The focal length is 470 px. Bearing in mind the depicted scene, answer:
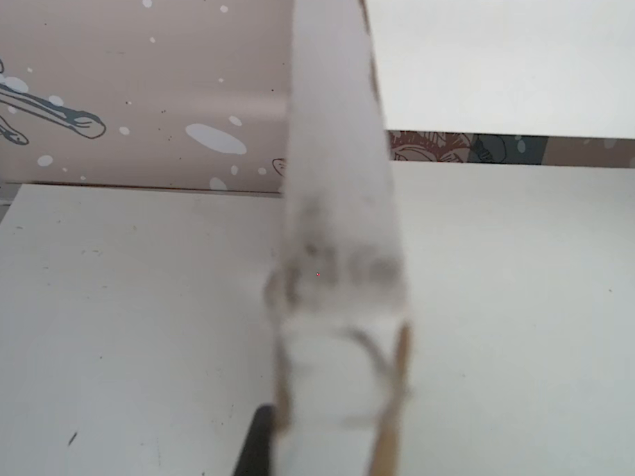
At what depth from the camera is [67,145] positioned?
0.49 m

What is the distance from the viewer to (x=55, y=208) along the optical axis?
1.595 feet

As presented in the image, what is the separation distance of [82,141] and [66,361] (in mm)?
212

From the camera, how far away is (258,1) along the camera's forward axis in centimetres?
38.0

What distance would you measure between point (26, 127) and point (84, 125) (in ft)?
0.20

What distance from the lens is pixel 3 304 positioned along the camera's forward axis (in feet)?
1.40

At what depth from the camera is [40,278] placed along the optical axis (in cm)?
44.2

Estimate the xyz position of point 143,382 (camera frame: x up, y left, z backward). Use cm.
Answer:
(-10.6, 14.0, -39.7)

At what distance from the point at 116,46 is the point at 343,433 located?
439mm

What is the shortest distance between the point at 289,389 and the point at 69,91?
0.48 metres

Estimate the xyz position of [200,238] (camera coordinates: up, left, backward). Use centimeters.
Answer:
(0.3, 11.8, -47.5)

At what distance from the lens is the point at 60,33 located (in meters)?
0.40

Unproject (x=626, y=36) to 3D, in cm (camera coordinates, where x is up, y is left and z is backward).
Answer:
(7.0, -11.5, -16.4)

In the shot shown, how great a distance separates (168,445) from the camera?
14.72 inches

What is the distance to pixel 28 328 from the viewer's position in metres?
0.42

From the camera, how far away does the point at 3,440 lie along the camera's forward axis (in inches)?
14.58
